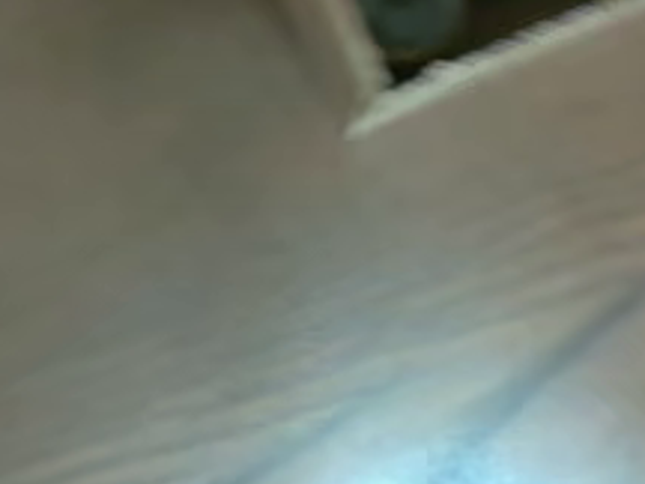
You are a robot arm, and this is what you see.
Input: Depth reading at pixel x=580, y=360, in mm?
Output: 326 mm
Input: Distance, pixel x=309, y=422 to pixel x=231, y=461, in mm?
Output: 28 mm
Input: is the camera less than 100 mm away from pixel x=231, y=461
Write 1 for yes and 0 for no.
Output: 0
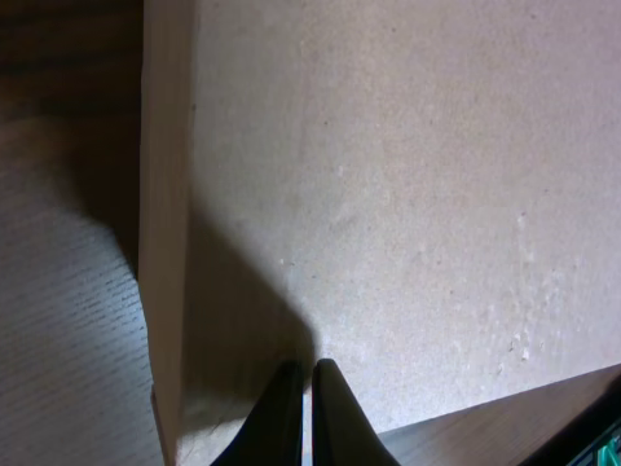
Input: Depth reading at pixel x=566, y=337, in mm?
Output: 133 mm
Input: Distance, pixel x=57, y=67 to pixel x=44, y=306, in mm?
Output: 88 mm
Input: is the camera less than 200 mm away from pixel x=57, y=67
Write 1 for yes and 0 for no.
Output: 1
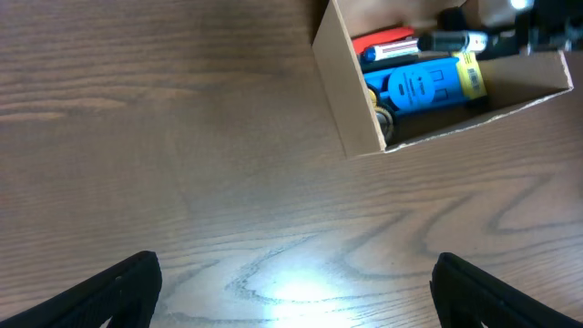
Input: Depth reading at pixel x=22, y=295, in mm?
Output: 289 mm
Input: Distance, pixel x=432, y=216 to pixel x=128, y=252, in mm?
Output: 334 mm
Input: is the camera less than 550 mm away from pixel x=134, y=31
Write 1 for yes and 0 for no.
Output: 1
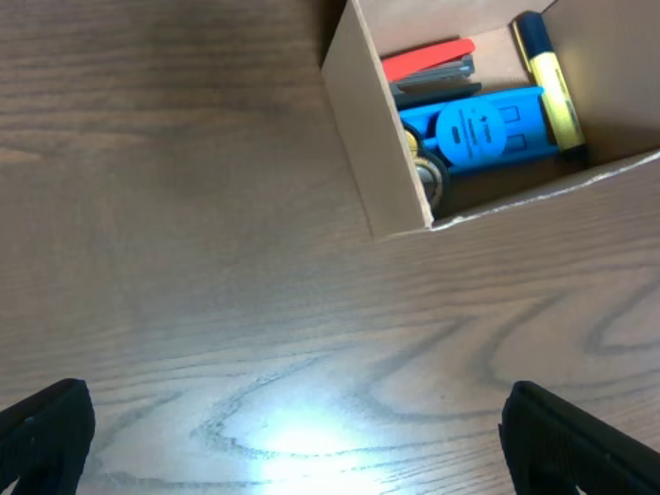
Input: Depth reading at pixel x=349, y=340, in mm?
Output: 330 mm
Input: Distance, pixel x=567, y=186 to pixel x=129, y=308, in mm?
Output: 290 mm
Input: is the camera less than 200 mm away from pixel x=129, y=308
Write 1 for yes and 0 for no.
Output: 0
